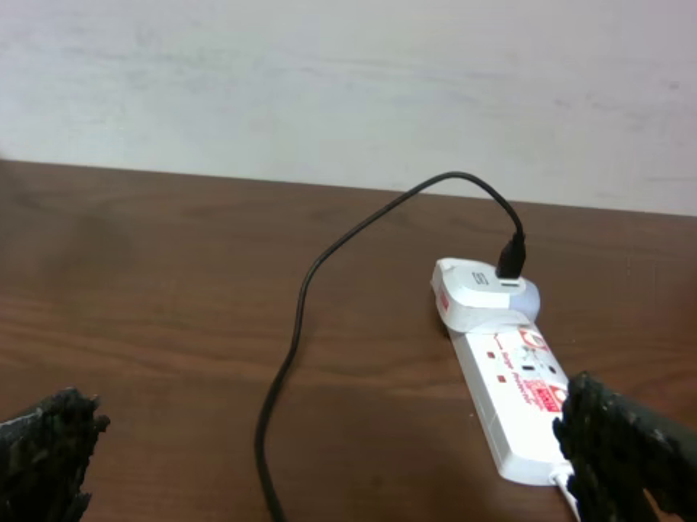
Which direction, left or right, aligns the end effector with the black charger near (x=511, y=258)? right
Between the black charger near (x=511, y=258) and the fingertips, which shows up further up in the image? the black charger near (x=511, y=258)
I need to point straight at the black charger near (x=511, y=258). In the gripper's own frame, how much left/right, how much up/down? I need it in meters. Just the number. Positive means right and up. (0.146, -0.075)
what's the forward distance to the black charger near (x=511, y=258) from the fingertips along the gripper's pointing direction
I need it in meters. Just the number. 0.250
